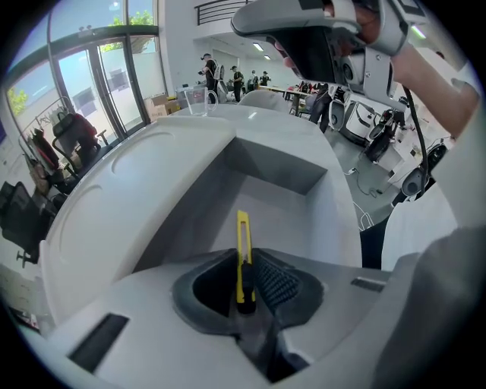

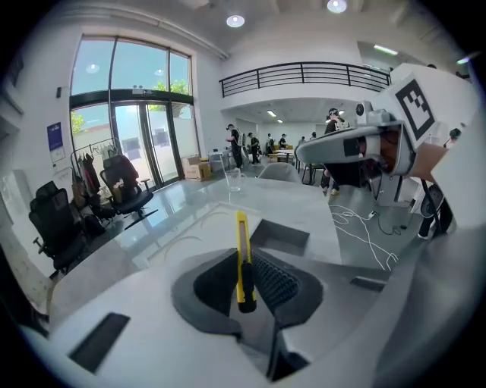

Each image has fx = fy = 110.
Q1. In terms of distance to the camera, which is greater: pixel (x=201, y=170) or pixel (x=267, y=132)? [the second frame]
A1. Of the two, pixel (x=201, y=170) and pixel (x=267, y=132), the farther is pixel (x=267, y=132).

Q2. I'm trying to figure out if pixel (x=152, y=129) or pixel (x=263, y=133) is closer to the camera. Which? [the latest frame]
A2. Looking at pixel (x=152, y=129) and pixel (x=263, y=133), what sits nearer the lens is pixel (x=152, y=129).

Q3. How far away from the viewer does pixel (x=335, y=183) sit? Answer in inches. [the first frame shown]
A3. From where the picture was taken, pixel (x=335, y=183) is about 7.3 inches away.

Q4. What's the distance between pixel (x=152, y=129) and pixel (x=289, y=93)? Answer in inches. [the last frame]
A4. Between pixel (x=152, y=129) and pixel (x=289, y=93), the distance is 158.5 inches.

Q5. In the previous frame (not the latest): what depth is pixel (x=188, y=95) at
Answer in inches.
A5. Pixel (x=188, y=95) sits 11.6 inches from the camera.

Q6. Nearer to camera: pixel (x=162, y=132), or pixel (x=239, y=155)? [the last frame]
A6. Between pixel (x=162, y=132) and pixel (x=239, y=155), the one closer to the camera is pixel (x=162, y=132).

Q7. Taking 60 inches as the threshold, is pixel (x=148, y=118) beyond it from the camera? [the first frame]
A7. yes

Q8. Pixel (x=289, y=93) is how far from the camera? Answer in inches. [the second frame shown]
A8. In camera coordinates, pixel (x=289, y=93) has a depth of 106.7 inches.

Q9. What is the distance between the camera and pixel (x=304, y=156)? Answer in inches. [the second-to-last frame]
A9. In camera coordinates, pixel (x=304, y=156) has a depth of 9.0 inches.

